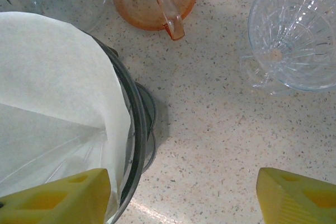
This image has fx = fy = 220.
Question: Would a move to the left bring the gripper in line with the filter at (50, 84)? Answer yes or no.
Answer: yes

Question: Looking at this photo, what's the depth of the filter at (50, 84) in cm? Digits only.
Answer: 11.0

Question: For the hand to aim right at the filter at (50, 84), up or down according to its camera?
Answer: up

